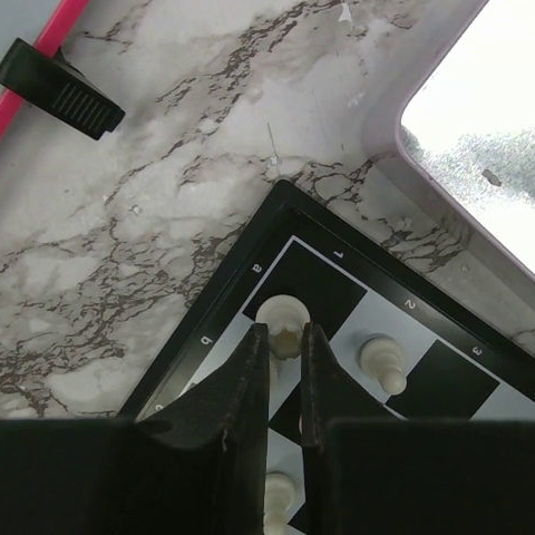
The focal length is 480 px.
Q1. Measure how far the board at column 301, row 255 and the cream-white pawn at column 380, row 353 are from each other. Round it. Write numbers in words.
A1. two inches

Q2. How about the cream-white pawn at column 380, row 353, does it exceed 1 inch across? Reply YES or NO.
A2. NO

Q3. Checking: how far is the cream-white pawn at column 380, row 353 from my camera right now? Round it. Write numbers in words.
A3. seven inches

